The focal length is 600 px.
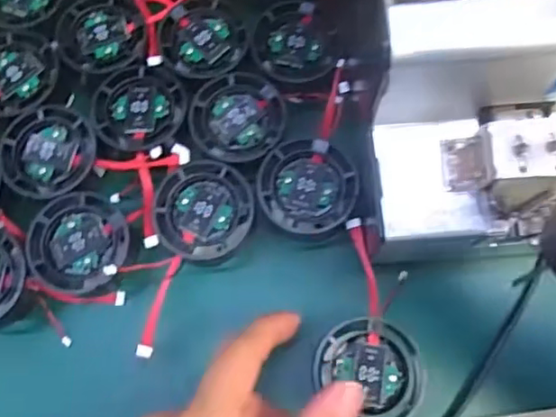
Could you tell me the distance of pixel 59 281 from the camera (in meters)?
0.317

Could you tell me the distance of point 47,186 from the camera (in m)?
0.328

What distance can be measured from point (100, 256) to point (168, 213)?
42 millimetres

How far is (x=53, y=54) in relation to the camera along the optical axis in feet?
1.120

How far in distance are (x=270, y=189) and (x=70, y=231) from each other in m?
0.108

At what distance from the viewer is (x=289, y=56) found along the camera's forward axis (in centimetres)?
34.2

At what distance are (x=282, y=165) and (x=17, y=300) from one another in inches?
6.03

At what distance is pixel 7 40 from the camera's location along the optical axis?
0.344m

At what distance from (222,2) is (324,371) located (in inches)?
8.48

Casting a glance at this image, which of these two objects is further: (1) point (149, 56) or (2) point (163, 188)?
(1) point (149, 56)

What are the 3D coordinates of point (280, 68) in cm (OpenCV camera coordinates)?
(0.1, -8.0, 34.1)

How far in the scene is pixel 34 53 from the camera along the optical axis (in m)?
0.345

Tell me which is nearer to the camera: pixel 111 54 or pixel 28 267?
pixel 28 267

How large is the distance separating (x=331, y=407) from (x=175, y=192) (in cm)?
13.6

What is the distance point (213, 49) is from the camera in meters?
0.345

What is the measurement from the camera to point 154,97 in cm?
34.0

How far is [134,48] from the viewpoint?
34.9 centimetres

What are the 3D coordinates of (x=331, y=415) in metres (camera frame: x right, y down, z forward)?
(0.022, 0.085, 0.256)

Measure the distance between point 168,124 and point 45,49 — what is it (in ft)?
0.288

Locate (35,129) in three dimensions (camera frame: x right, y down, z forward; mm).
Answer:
(-136, -45, 336)
